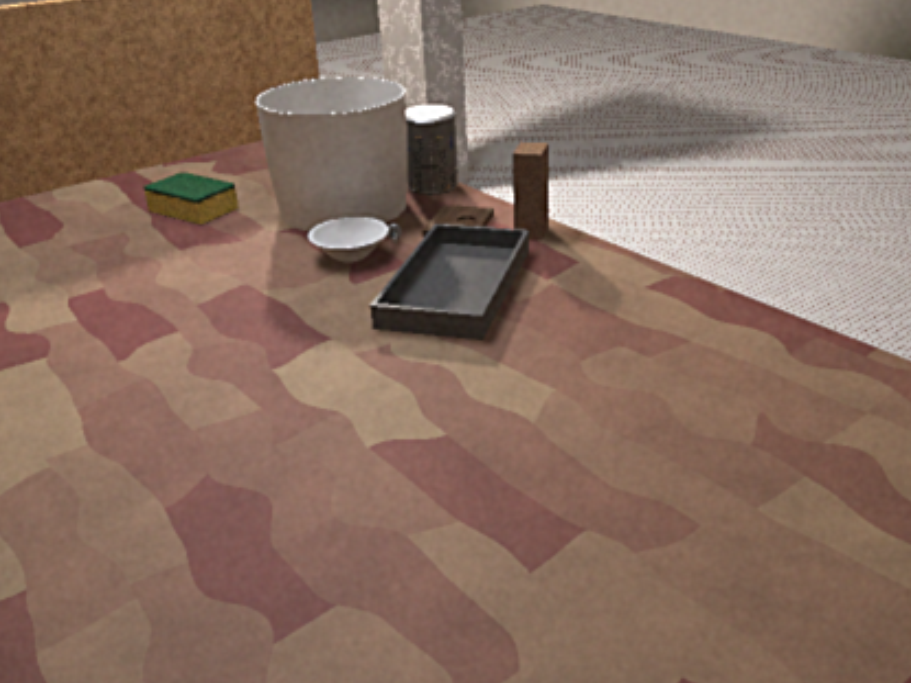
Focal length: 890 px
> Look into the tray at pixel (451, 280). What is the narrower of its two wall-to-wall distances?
108 mm
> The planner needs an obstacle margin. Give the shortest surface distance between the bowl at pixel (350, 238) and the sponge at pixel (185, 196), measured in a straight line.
191 mm
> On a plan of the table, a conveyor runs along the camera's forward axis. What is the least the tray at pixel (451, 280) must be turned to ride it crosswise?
74 degrees
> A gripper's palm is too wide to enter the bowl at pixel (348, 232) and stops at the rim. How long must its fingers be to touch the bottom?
26 mm
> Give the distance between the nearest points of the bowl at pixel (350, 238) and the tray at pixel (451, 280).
45 mm
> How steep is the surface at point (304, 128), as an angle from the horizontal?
89 degrees
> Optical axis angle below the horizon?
30 degrees
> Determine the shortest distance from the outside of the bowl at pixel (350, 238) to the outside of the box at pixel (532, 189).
153 mm
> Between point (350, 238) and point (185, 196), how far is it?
247 mm
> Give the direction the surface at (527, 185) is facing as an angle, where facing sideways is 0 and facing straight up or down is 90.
0 degrees
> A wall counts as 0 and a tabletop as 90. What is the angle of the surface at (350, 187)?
4 degrees
